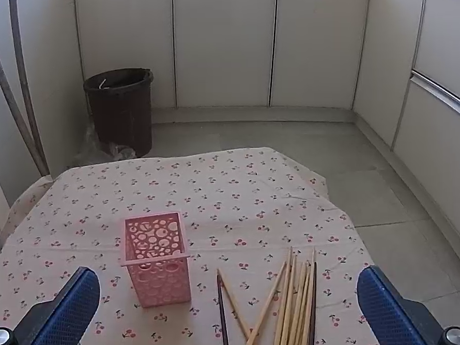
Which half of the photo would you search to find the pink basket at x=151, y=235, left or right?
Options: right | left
left
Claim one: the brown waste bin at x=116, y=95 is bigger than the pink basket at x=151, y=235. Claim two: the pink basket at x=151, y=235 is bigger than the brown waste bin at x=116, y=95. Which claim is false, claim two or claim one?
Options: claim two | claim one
claim two
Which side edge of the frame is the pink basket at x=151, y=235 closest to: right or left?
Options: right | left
left
